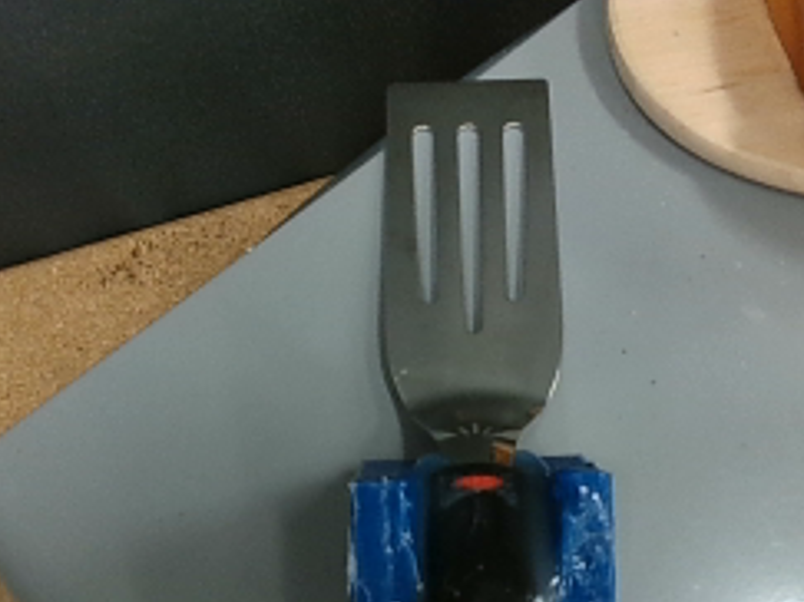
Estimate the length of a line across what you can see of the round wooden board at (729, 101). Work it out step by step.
True span ~ 3.3 cm
Opposite edges: (667, 132), (792, 71)
Span in the image = sqrt((792 - 667)**2 + (132 - 71)**2) = 139 px
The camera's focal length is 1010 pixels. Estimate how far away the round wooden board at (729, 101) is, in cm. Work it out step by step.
Distance = focal length * true span / span in the image = 1010 * 3.3 / 139 = 24.0 cm
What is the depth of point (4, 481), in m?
0.234
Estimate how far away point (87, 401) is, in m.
0.239
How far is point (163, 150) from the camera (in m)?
0.472
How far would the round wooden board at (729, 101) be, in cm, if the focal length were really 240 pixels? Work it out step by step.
Distance = focal length * true span / span in the image = 240 * 3.3 / 139 = 5.7 cm
